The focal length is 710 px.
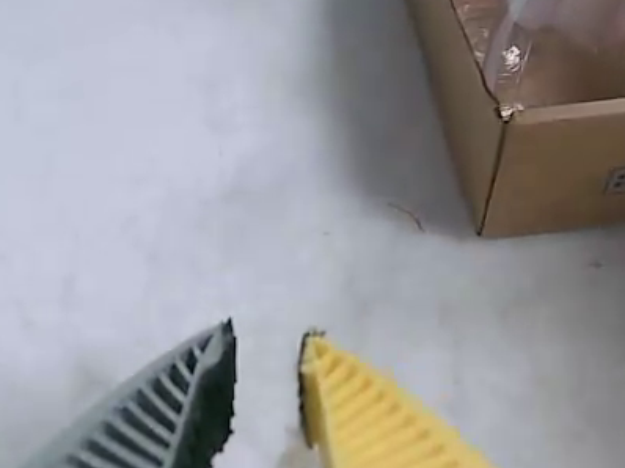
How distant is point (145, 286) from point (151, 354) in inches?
0.85

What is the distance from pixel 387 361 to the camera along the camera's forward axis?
0.612 ft

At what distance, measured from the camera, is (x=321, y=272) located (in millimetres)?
203

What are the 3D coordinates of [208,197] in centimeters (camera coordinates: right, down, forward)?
(-3.3, -1.2, 22.0)

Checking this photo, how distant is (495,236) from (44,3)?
0.198 metres

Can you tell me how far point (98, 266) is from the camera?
208mm

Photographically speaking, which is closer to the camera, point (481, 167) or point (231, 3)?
point (481, 167)

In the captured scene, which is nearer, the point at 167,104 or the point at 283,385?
the point at 283,385

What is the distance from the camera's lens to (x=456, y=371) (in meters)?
0.184

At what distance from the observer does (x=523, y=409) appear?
17.8cm

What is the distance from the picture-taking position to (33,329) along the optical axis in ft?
0.648

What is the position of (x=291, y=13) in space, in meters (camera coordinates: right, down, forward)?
(-0.008, -0.084, 0.266)

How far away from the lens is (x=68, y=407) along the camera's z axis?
18.4cm

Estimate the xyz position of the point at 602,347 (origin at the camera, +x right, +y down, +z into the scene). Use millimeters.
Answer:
(74, 29, 186)

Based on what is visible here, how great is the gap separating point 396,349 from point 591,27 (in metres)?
0.096

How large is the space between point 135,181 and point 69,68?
0.063m

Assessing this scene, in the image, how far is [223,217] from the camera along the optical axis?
0.215 metres

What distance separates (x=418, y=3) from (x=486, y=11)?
0.023 m

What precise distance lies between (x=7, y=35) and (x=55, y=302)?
0.125m

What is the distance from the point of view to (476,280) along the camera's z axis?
0.199 m
